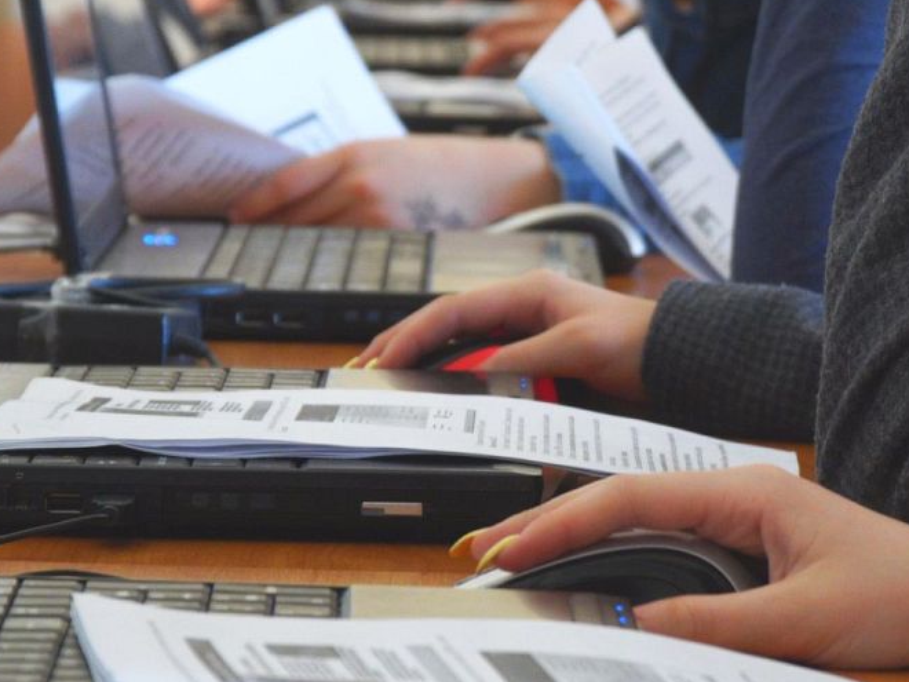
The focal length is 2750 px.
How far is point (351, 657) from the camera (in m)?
0.777
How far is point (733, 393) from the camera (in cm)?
114.4
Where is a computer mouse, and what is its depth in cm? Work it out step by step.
Position in the image: (634, 568)
Edges: (455, 584), (759, 571)
Size in pixels = sqrt((759 - 455)**2 + (584 - 571)**2) = 304 px
Physical size ~ 9.5 cm
Depth = focal length * physical size / size in pixels = 2750 * 9.5 / 304 = 85.9 cm
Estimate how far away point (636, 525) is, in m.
0.865
